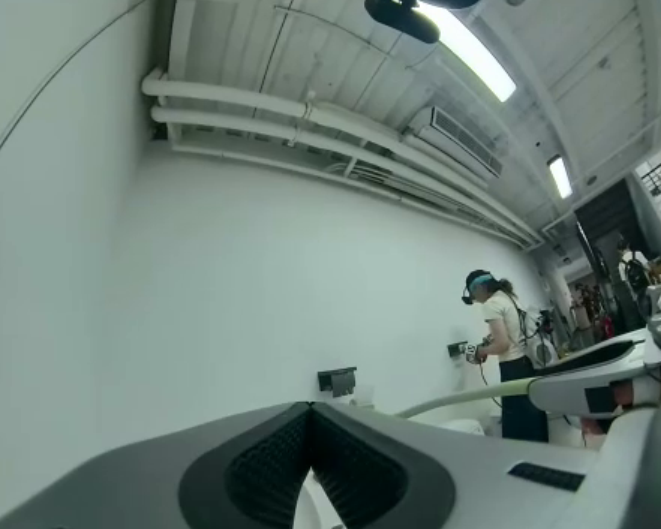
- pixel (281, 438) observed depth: 72 mm
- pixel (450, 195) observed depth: 2185 mm
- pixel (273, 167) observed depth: 1590 mm
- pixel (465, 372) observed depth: 1508 mm
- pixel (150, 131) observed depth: 1188 mm
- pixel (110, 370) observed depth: 615 mm
